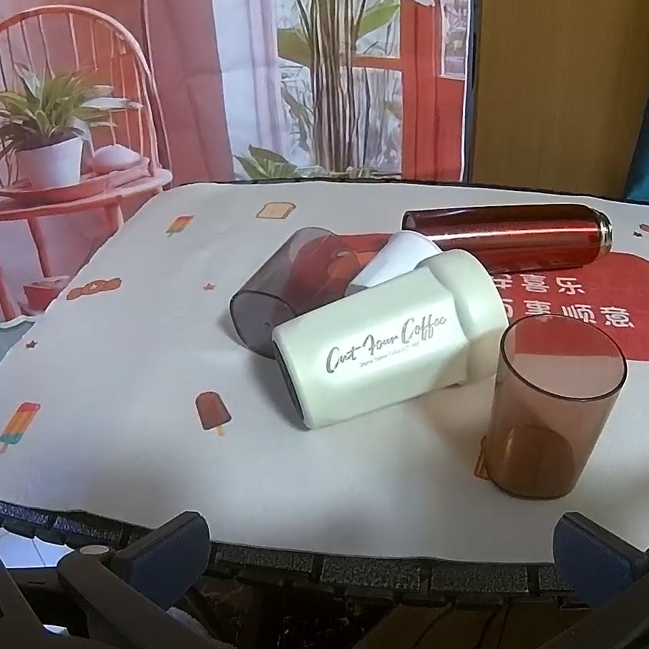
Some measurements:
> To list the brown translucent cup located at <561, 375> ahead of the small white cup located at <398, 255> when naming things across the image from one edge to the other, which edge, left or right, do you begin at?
right
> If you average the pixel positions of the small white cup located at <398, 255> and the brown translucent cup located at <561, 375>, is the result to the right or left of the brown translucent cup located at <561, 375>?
left
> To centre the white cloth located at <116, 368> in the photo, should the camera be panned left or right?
left
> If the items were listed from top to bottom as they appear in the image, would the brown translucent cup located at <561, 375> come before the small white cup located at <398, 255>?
no
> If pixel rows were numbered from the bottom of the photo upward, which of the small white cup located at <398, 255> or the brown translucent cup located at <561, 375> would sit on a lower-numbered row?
the brown translucent cup
